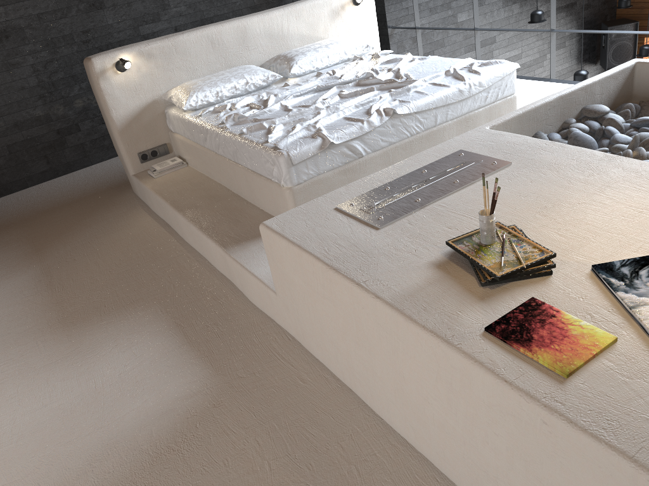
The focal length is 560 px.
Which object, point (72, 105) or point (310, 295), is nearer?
point (310, 295)

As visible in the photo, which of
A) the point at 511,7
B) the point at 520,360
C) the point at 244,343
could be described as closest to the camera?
the point at 520,360

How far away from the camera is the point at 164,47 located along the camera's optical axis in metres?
4.30

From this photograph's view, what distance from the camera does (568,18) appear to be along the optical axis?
861 centimetres

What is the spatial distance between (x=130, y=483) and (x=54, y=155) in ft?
14.1

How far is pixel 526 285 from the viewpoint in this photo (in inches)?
63.7

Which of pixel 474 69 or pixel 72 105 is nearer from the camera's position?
pixel 474 69

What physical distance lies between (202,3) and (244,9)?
1.56ft

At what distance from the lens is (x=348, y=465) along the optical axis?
74.6 inches

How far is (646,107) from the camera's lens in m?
3.17

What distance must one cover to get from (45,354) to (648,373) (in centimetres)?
266

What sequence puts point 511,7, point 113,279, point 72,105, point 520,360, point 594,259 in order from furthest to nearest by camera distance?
point 511,7 → point 72,105 → point 113,279 → point 594,259 → point 520,360

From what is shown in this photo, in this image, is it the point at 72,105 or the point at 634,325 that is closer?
the point at 634,325

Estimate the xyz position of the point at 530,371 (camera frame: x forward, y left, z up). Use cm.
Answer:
(132, -48, -31)

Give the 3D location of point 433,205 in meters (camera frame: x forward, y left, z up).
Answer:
(2.17, -0.42, 0.14)

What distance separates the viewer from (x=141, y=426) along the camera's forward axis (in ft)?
7.38

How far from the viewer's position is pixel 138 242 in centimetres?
381

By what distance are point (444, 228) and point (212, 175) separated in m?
2.40

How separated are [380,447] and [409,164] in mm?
1263

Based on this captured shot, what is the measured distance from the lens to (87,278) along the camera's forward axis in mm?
3476

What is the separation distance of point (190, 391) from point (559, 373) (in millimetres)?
1583

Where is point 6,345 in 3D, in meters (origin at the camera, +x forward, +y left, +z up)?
(2.97, 1.68, -0.55)

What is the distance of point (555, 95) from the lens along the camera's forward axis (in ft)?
9.98
